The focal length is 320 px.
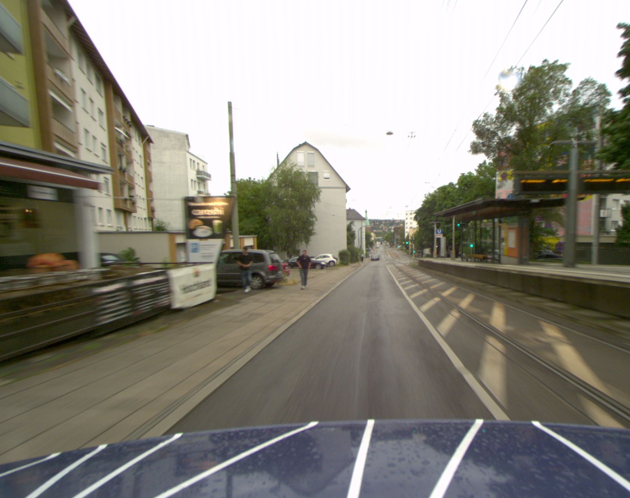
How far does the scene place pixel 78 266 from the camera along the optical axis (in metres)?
9.86

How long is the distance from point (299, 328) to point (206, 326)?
2123 millimetres

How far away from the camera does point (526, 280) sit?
12690 millimetres

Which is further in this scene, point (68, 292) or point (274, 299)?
point (274, 299)

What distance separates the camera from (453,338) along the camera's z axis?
7.46 meters

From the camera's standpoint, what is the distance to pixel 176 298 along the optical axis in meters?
8.12

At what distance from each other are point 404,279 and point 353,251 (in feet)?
70.0

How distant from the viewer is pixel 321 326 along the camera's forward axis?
775 centimetres

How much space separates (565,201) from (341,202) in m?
38.0

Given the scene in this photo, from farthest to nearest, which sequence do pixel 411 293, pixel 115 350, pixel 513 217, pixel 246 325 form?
pixel 411 293 → pixel 513 217 → pixel 246 325 → pixel 115 350

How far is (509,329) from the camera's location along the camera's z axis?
318 inches

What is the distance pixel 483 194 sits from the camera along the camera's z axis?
53043 mm

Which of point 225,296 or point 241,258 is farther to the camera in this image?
point 225,296

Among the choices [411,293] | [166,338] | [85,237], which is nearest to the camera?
[166,338]

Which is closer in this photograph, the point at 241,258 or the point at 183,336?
the point at 183,336

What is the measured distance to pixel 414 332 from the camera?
8369 millimetres

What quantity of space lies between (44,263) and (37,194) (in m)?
1.64

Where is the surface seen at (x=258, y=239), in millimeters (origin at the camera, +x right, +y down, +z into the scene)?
(-6140, -1109, 40035)

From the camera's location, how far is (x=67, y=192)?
322 inches

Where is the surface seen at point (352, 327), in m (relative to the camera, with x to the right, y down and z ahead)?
(0.94, 1.85, 7.47)

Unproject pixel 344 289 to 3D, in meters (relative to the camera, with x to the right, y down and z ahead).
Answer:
(1.54, 1.94, 15.24)

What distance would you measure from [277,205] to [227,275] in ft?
85.2

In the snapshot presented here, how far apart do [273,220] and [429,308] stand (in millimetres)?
27943
